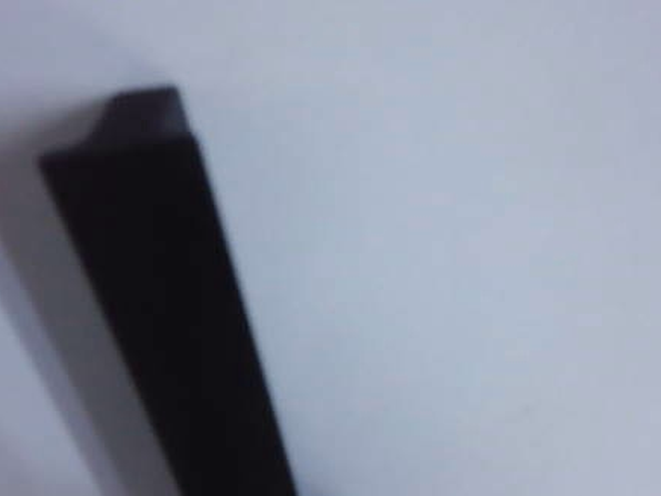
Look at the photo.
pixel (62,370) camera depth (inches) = 3
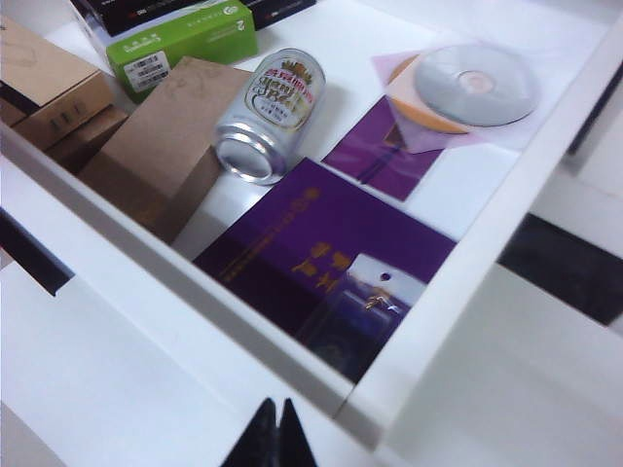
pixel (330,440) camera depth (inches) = 6
